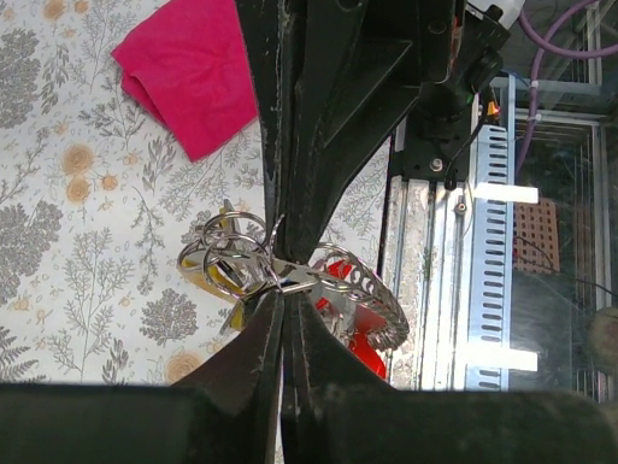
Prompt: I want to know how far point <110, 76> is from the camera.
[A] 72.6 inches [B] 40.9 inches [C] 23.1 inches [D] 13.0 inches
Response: C

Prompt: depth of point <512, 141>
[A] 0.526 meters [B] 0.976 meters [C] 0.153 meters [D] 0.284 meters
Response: A

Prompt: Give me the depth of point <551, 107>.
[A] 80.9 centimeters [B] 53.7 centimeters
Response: B

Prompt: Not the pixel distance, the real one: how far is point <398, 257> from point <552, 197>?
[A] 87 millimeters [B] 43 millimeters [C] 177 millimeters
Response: C

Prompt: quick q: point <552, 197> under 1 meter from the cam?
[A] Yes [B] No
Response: A

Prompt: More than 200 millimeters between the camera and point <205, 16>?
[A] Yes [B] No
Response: A

